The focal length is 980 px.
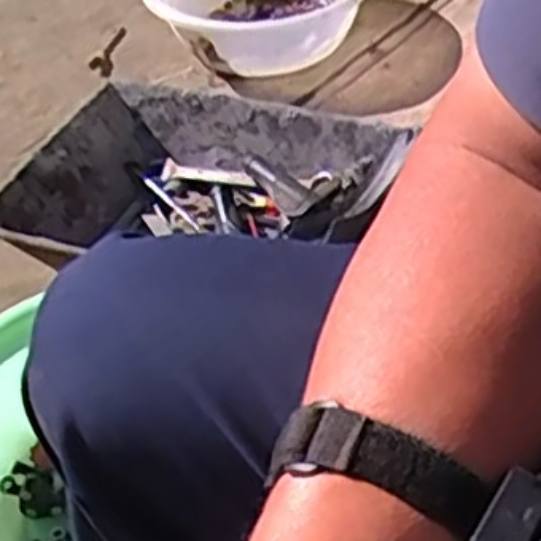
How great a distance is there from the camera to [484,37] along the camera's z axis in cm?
33.3

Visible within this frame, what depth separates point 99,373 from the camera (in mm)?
387

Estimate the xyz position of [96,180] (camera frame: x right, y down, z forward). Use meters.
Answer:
(-0.208, -0.106, 1.196)

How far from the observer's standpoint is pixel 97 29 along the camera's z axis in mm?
1521

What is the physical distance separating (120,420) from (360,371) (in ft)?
0.370

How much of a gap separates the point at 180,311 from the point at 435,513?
5.30 inches

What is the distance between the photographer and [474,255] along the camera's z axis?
1.066 ft

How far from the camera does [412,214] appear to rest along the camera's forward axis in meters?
0.341

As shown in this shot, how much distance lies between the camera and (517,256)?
32.3 centimetres

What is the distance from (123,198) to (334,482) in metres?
0.956

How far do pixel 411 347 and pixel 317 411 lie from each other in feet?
0.121

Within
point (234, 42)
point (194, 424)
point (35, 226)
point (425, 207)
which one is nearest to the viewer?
point (425, 207)

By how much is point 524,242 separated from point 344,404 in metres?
0.080

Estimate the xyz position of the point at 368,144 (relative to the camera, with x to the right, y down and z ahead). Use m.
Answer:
(0.111, -0.142, 1.128)

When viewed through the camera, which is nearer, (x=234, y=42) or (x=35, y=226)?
(x=35, y=226)

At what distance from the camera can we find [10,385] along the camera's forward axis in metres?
0.933

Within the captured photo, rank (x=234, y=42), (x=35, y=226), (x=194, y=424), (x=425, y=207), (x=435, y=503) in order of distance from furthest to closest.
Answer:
1. (x=234, y=42)
2. (x=35, y=226)
3. (x=194, y=424)
4. (x=425, y=207)
5. (x=435, y=503)

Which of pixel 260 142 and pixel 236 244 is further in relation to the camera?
pixel 260 142

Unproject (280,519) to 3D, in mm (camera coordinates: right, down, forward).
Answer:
(3, 79, 306)

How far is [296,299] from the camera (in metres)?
0.398

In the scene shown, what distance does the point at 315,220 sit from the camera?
3.505 ft

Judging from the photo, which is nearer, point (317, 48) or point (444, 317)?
point (444, 317)
